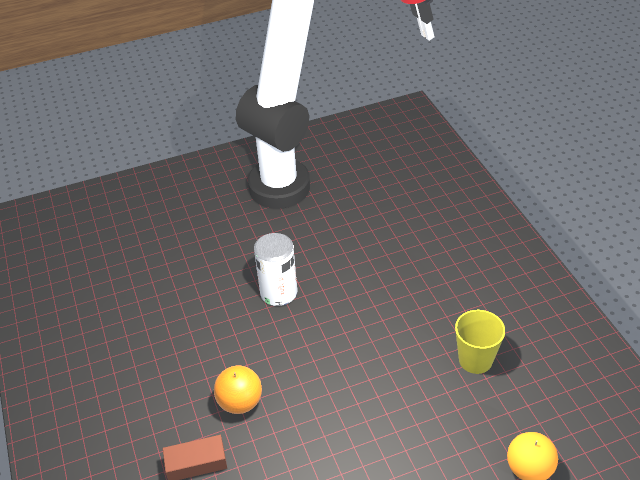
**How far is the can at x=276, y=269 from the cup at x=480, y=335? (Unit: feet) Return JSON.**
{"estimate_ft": 1.2}

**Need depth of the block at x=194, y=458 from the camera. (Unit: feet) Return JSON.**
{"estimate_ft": 4.1}

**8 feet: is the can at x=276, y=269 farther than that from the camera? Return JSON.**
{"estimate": false}

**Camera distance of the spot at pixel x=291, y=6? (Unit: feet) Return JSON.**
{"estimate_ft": 4.7}

